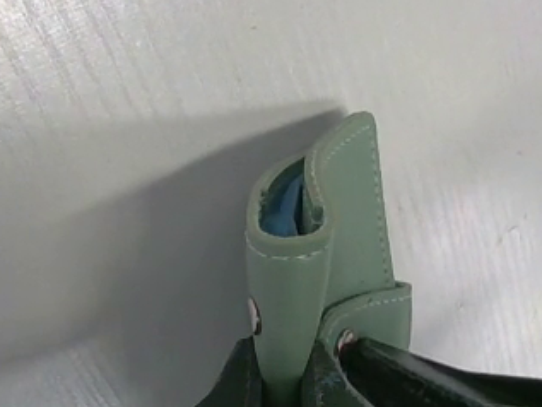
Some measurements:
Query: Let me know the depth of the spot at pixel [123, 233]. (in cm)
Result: 14.2cm
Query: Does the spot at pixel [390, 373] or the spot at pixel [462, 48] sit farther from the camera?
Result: The spot at pixel [462, 48]
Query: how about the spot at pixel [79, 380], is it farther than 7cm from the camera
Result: Yes
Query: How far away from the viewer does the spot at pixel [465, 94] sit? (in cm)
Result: 19.1cm
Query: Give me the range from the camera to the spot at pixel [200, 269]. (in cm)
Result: 15.5cm
